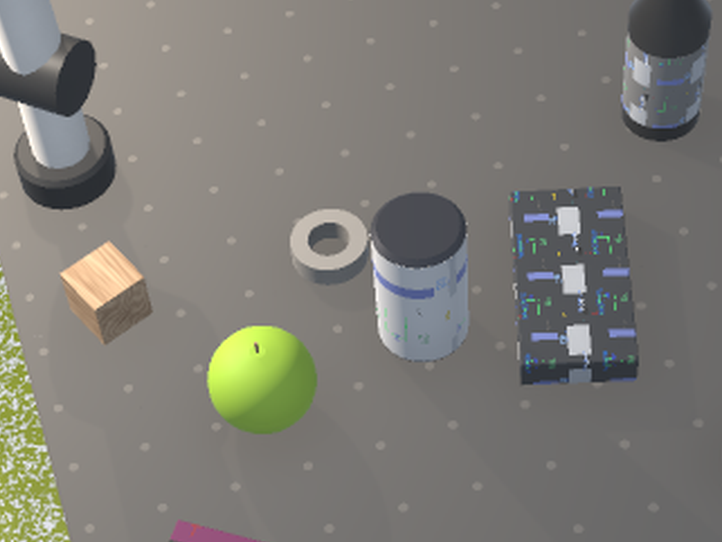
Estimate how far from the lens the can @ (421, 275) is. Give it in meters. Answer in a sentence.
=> The camera is 1.37 m from the can @ (421, 275).
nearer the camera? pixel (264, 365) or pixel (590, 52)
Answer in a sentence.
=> The nearer one is pixel (264, 365).
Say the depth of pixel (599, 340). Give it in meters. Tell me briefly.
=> Roughly 1.42 m from the viewpoint.
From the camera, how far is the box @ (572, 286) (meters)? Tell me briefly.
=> Somewhere near 1.45 m.
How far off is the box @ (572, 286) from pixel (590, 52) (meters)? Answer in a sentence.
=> It's about 0.25 m.
